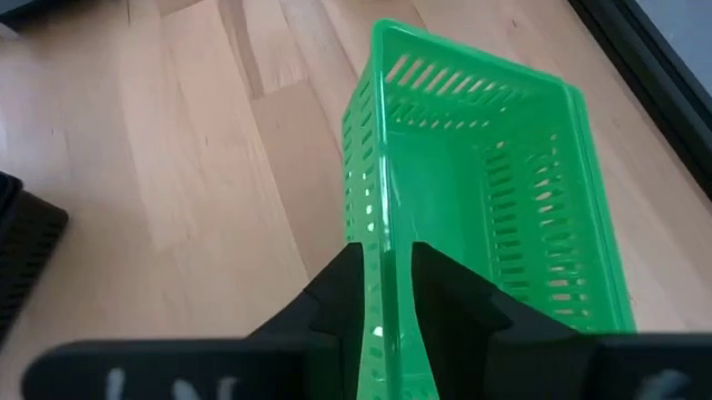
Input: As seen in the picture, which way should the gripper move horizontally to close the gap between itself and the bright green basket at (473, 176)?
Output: Right.
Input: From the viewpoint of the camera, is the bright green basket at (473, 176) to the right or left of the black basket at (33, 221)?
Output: Right.
